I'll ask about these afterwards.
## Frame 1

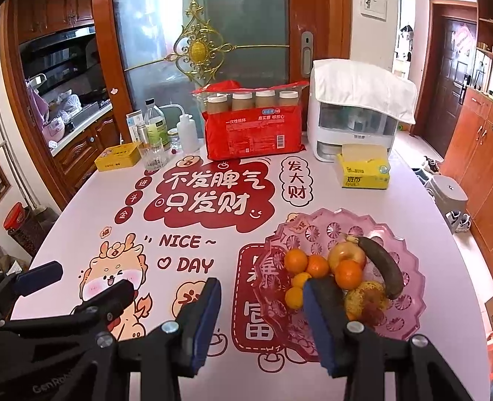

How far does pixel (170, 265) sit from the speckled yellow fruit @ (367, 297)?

35.0 centimetres

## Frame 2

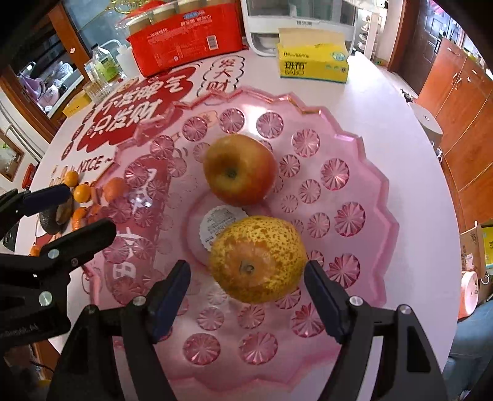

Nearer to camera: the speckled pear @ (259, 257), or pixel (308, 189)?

the speckled pear @ (259, 257)

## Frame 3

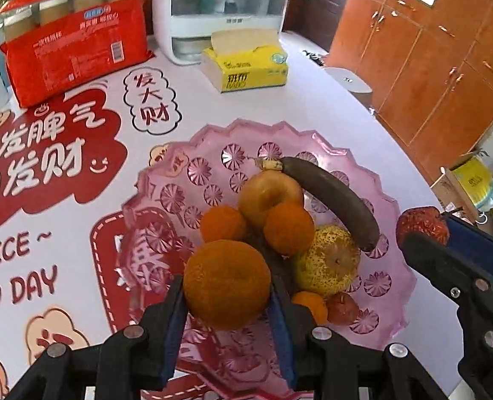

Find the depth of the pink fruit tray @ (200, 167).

26.2 centimetres

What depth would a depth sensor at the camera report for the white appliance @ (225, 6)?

38.5 centimetres

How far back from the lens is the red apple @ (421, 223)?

10.8 centimetres

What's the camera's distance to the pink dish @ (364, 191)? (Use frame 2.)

12.9 centimetres

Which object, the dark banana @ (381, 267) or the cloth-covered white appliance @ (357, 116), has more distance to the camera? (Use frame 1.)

the cloth-covered white appliance

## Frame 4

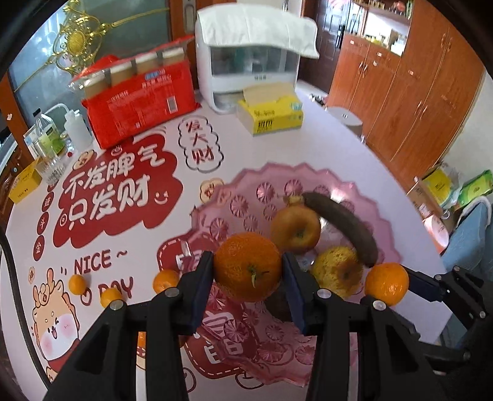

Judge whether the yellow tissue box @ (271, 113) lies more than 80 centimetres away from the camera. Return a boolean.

false

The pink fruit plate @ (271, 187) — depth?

26.5 centimetres

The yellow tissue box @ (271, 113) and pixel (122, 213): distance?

35.8 centimetres

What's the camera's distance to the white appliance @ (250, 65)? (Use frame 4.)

37.4 centimetres

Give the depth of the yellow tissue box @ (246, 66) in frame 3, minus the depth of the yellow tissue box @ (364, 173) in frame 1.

-10.6 centimetres

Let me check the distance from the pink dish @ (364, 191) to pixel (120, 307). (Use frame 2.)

17.7 centimetres

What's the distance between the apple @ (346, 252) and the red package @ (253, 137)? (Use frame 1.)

42.2 centimetres

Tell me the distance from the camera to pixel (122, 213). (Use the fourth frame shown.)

28.2 centimetres

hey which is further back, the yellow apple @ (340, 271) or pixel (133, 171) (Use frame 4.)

pixel (133, 171)

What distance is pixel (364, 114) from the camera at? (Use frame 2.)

23.1 centimetres

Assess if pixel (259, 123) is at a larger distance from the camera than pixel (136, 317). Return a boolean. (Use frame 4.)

true

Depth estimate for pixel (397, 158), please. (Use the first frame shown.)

64.1 centimetres

